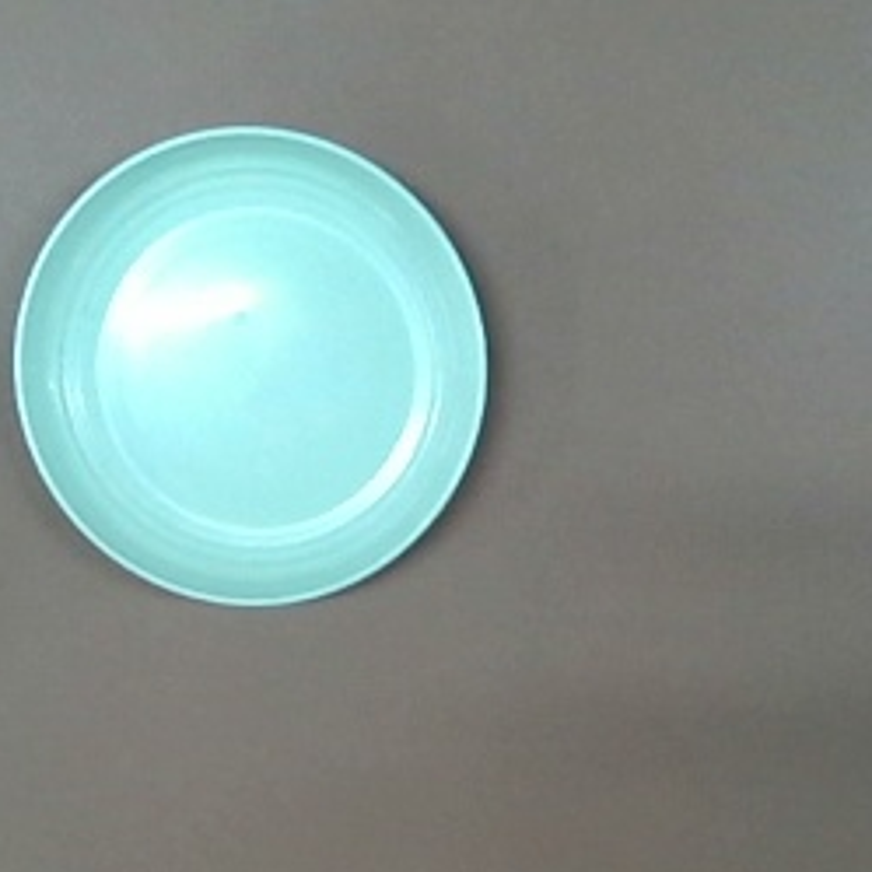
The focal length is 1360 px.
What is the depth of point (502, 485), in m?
0.60
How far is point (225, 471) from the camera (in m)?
0.59
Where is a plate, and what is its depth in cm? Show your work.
Pixel: (246, 323)
Opposite edges: (250, 127), (250, 604)
Apparent size = 604 - 127 = 477 px
True size ~ 19.9 cm
Depth = focal length * true size / apparent size = 1360 * 19.9 / 477 = 56.7 cm
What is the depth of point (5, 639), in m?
0.62
